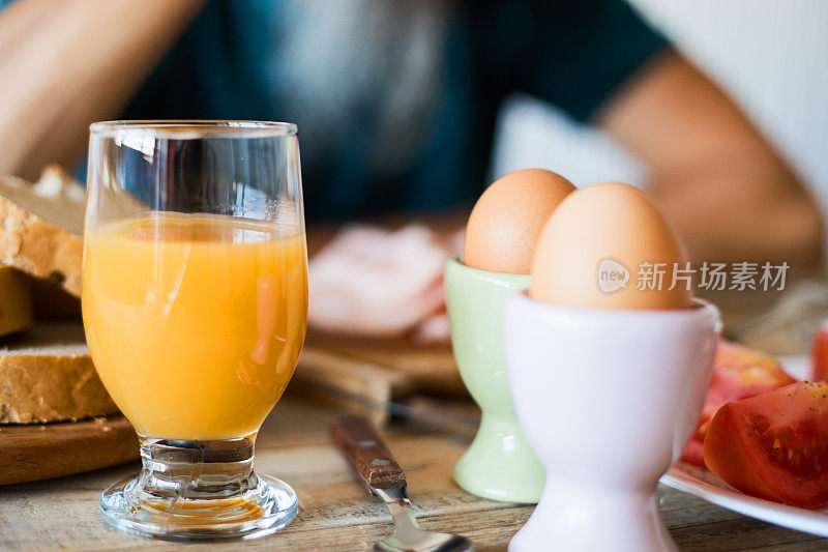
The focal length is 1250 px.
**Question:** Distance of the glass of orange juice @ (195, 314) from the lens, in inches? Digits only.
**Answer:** 13.9

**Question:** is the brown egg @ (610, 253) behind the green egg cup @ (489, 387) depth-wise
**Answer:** no

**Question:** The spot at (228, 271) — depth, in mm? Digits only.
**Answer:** 355

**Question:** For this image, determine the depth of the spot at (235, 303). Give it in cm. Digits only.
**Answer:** 35.7

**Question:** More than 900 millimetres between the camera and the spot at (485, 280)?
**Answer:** no

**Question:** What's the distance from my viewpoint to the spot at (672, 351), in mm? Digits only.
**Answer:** 313

